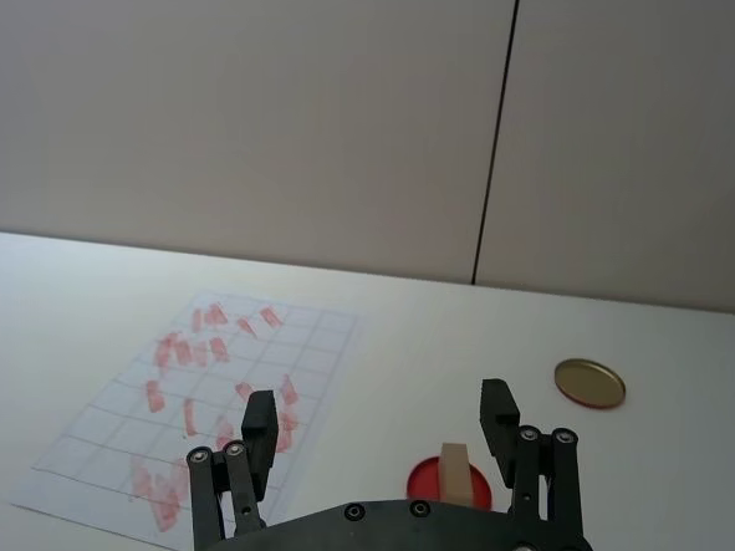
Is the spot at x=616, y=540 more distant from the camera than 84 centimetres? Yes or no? no
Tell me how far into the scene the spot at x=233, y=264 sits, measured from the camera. 63.8 centimetres
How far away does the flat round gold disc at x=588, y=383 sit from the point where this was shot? 49.0 centimetres
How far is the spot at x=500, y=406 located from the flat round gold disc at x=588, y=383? 38.0 centimetres
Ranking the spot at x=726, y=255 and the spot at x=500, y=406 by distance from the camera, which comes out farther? the spot at x=726, y=255
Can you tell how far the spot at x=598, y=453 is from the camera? 42.8 centimetres
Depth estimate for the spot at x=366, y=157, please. 59.3 centimetres
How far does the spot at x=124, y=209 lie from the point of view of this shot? 66.9 centimetres
